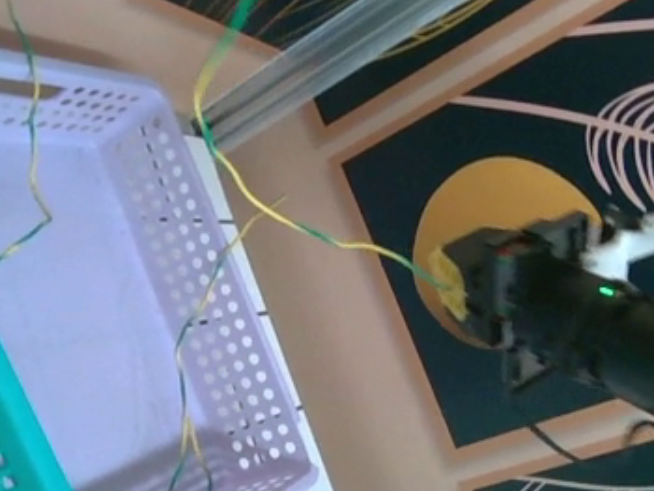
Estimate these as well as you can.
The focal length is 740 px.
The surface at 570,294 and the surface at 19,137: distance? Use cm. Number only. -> 39.7
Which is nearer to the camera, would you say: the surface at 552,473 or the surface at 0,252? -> surface at 0,252
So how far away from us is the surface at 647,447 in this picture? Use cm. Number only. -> 63.4
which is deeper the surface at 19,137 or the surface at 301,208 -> surface at 301,208
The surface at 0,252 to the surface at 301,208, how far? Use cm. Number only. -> 36.2
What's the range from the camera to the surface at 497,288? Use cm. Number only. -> 41.8
